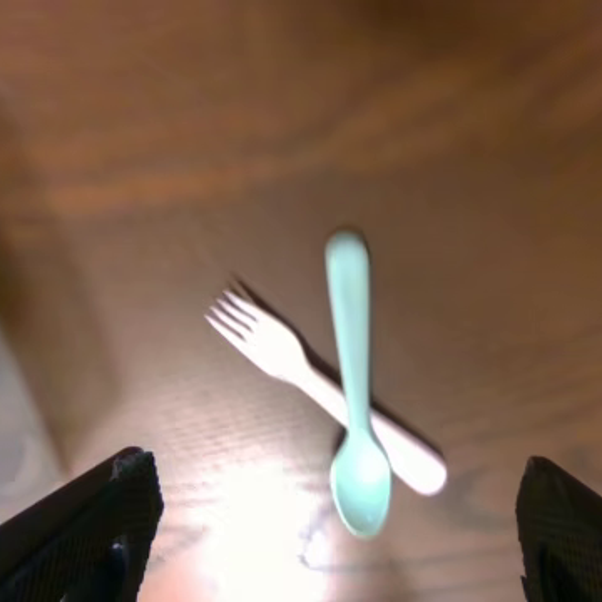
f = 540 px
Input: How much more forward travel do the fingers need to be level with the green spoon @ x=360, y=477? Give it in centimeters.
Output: About 16.6 cm.
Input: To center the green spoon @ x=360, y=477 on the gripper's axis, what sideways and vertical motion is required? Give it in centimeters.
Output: The gripper should go 1.5 cm right and 14.8 cm down.
